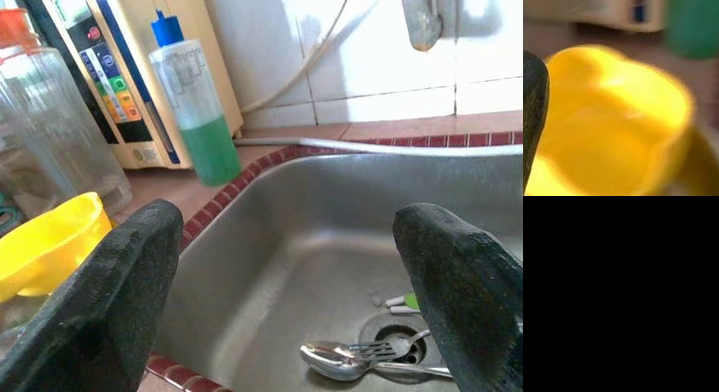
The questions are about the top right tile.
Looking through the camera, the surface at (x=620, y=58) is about 26 centimetres away.
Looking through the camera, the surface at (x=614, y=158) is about 24 centimetres away.
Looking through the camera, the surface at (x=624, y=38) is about 41 centimetres away.
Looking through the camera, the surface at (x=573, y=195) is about 17 centimetres away.
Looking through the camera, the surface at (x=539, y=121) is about 10 centimetres away.
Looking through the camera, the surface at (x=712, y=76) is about 35 centimetres away.
